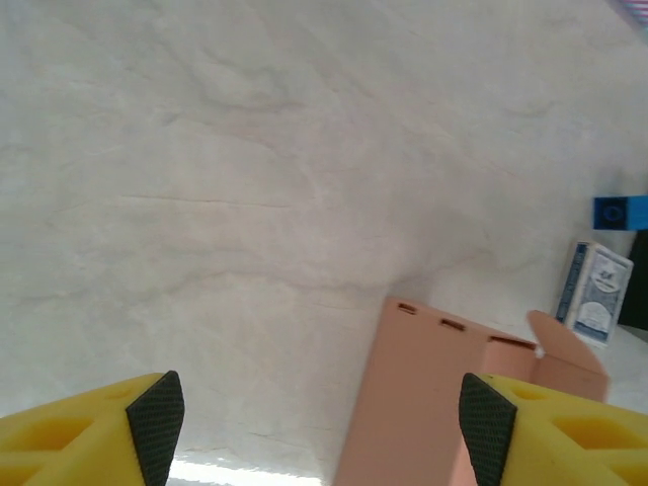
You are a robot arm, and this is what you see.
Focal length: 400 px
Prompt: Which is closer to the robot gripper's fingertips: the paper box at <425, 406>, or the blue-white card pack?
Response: paper box

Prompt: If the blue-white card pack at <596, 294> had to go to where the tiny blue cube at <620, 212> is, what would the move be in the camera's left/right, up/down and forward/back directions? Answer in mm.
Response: right by 21, up by 76, back by 2

